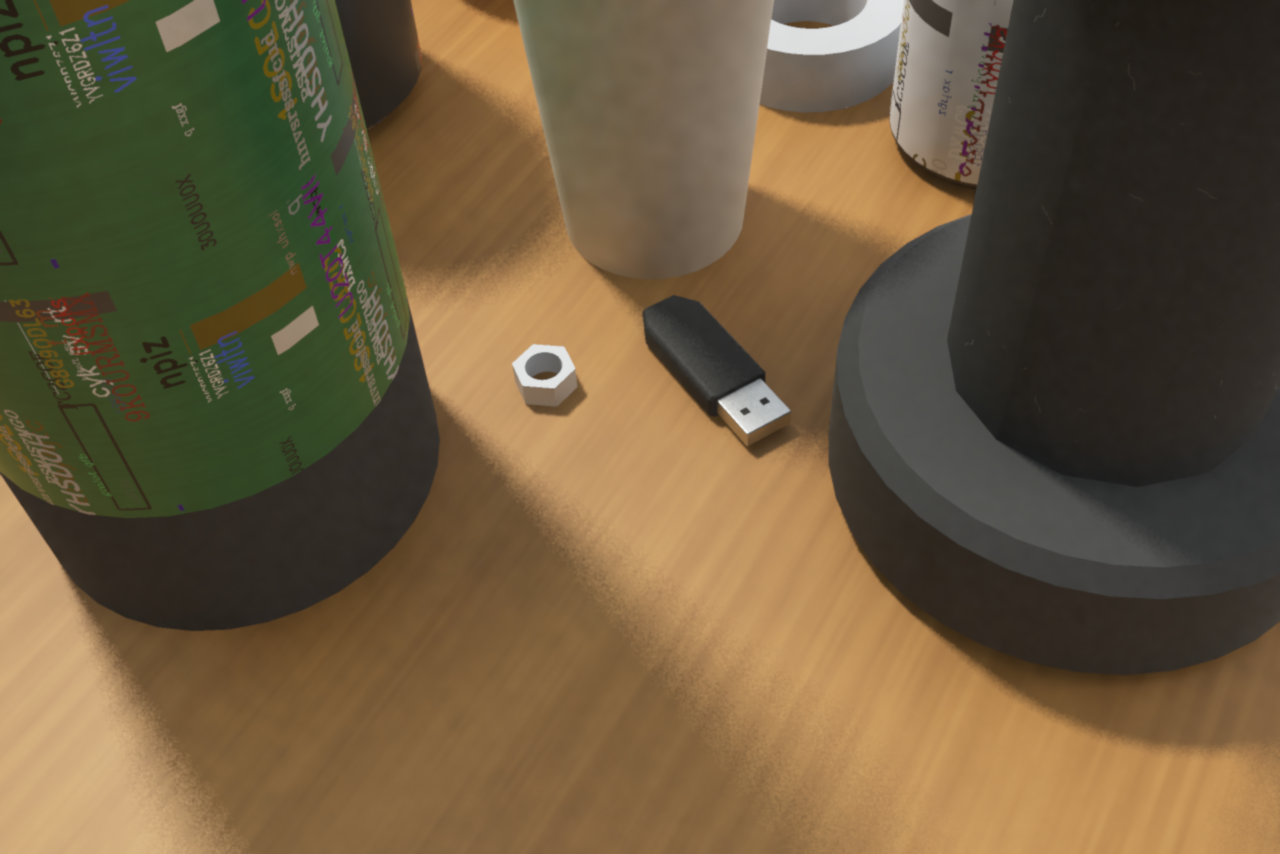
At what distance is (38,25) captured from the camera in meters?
0.17

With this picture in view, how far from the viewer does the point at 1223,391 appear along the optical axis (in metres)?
0.23

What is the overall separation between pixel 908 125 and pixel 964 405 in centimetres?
11.5

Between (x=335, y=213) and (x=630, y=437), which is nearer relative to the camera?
(x=335, y=213)

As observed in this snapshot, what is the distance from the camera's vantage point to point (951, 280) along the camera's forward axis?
283mm

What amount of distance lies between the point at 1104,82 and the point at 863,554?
0.12m

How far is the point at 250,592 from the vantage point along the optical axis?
0.27 metres

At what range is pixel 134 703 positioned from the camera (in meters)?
0.27

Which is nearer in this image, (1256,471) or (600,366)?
(1256,471)

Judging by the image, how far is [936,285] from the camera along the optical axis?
0.926 ft

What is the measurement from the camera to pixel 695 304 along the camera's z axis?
1.051 ft

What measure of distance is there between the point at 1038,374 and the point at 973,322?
0.02 m

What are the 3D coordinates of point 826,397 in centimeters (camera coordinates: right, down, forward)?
(4.3, -0.7, 31.0)

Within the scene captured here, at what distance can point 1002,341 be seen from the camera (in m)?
0.24

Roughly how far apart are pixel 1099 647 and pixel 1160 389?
53mm

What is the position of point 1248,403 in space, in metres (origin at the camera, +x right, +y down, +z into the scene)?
(0.107, -0.004, 0.237)

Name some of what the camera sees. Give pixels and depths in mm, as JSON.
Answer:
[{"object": "nut", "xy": [545, 363], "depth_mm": 316}, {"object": "plug", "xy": [713, 367], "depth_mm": 307}]

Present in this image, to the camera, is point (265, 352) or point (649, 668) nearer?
point (265, 352)
